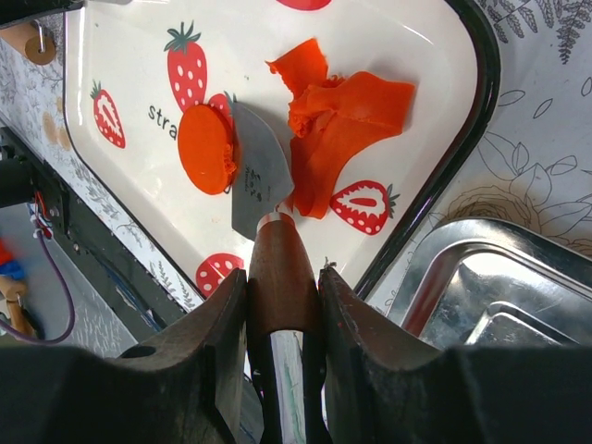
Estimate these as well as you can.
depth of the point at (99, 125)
38.9 cm
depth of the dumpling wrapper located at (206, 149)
28.8 cm
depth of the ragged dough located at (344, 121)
20.5 cm
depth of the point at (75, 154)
45.5 cm
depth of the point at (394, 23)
18.3 cm
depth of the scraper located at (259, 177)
25.8 cm
